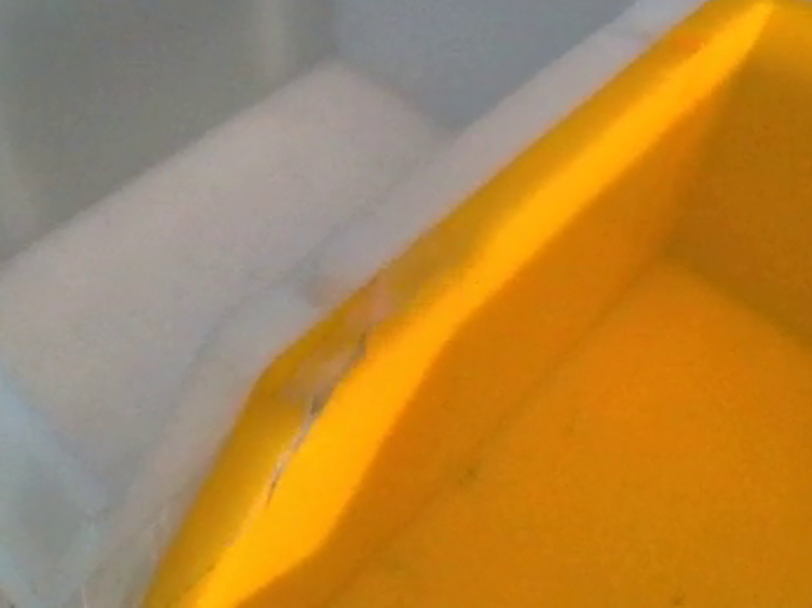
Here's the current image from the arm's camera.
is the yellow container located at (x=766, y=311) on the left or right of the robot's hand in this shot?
right
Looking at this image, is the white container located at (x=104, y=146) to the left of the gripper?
yes
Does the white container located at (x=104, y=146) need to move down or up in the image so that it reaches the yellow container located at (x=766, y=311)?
down
